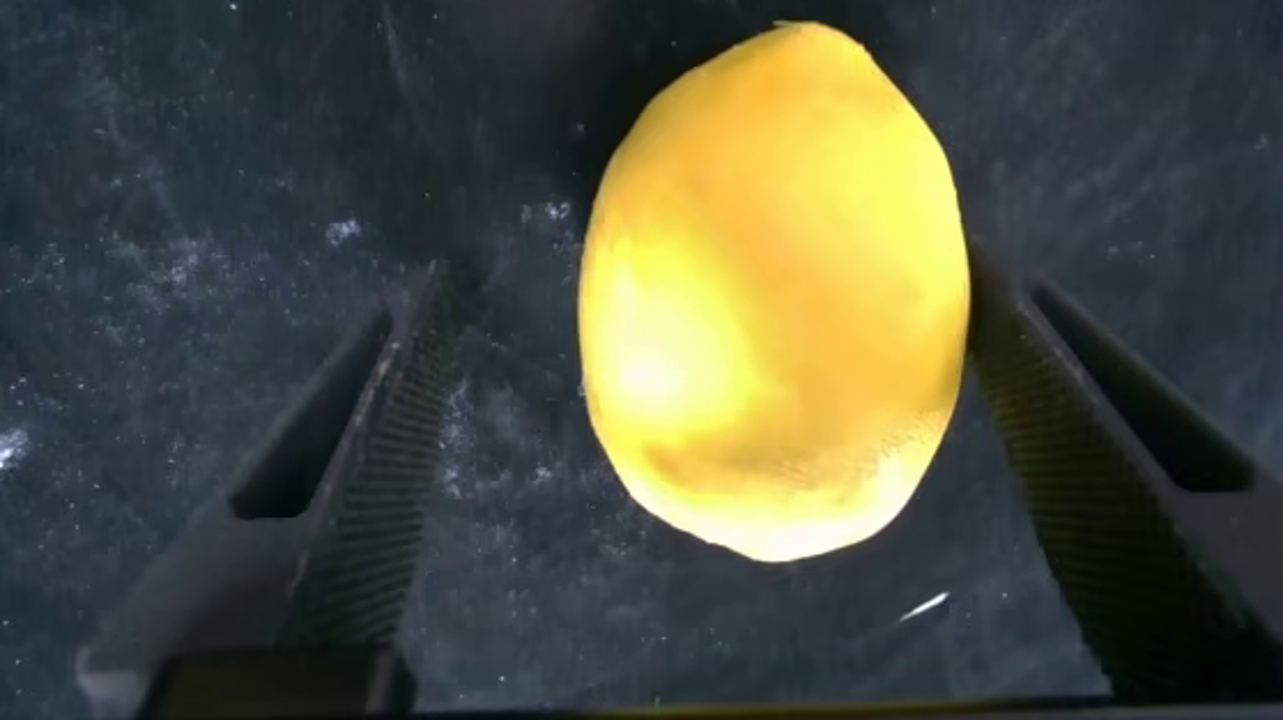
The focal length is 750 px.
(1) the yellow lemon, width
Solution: roughly 5.9 cm
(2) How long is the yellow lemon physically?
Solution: roughly 8.4 cm
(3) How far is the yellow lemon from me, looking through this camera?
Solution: roughly 10.2 cm
